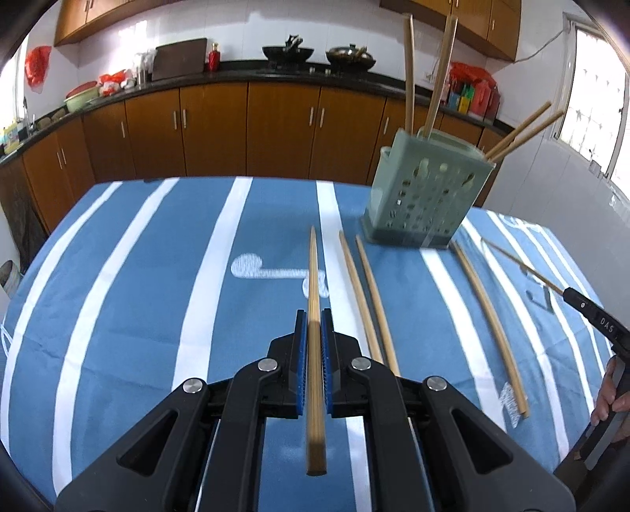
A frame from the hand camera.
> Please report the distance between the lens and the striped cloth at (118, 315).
0.169m
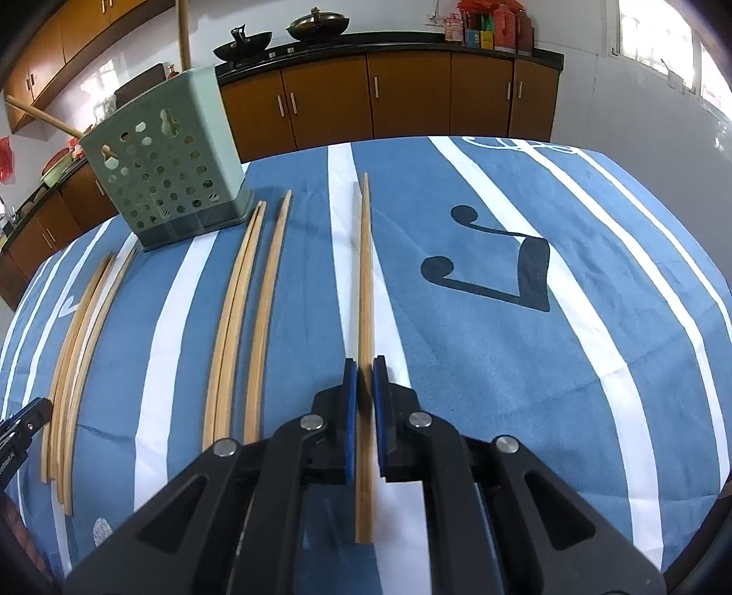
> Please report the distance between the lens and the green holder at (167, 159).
0.158m
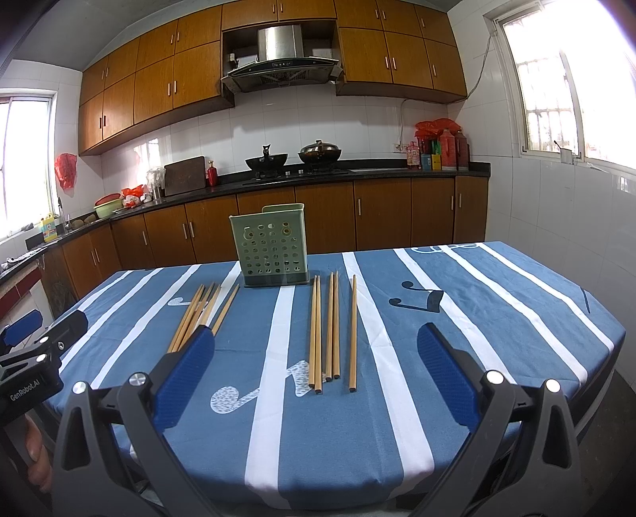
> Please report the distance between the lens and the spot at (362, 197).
1.529m
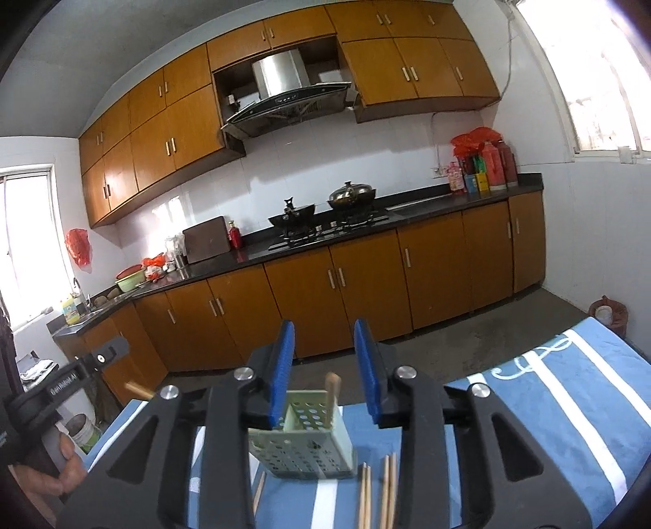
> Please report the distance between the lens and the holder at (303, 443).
0.222m
